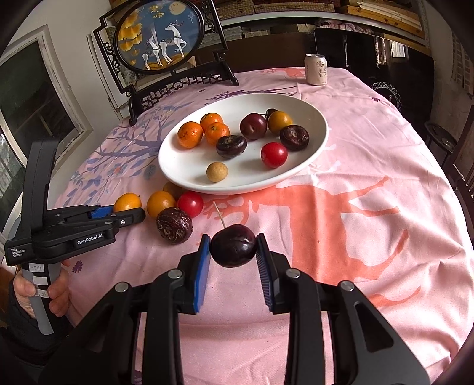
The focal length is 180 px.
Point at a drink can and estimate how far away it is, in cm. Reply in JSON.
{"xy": [316, 70], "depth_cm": 36.5}
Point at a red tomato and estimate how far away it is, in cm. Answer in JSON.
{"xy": [274, 155], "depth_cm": 20.0}
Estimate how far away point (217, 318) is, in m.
0.127
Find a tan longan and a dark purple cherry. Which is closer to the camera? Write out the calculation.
Tan longan: at (217, 172), depth: about 20.9 cm
Dark purple cherry: at (233, 246), depth: about 10.7 cm
Comparison: 10.7 < 20.9
Closer to the camera: dark purple cherry
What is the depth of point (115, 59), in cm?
38.9
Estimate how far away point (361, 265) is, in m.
0.123
